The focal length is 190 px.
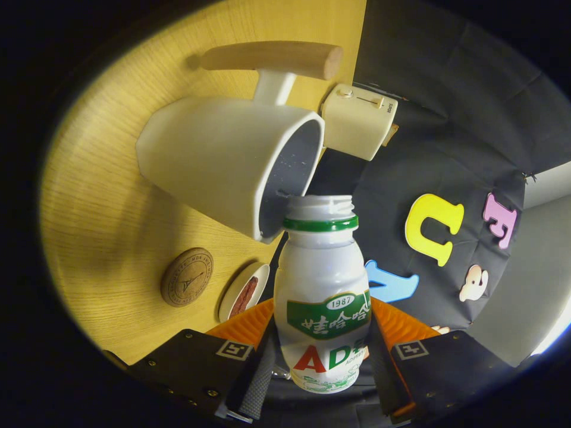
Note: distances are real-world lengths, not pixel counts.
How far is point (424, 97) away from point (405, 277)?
3.809ft

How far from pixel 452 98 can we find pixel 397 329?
1.30 meters

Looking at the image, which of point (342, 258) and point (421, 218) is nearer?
point (342, 258)

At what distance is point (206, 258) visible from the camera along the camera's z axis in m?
0.29

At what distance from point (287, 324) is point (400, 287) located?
0.86 m

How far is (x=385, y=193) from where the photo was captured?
797 millimetres

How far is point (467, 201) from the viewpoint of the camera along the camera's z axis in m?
0.72

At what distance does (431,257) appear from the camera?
71.7cm

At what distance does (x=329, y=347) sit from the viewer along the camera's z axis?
0.08 metres

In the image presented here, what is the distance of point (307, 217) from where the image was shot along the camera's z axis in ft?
0.29

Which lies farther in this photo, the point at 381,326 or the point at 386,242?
the point at 386,242

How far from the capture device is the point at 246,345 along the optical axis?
0.07 metres

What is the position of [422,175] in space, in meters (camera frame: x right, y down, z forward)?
(0.667, -0.238, 0.783)

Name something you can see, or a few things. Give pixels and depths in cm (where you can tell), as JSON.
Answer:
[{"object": "cup", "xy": [220, 160]}, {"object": "round wooden handle", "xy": [273, 58]}, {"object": "small white dish", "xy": [245, 291]}, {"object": "round wooden coaster", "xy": [187, 277]}, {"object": "bottle", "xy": [322, 297], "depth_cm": 8.2}, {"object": "yellow wood table", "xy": [101, 202]}]

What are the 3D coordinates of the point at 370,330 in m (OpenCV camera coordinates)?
(0.047, 0.082, 0.089)

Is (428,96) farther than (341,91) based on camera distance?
Yes

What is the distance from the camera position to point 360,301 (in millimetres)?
85

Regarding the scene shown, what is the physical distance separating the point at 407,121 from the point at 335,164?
0.56 m
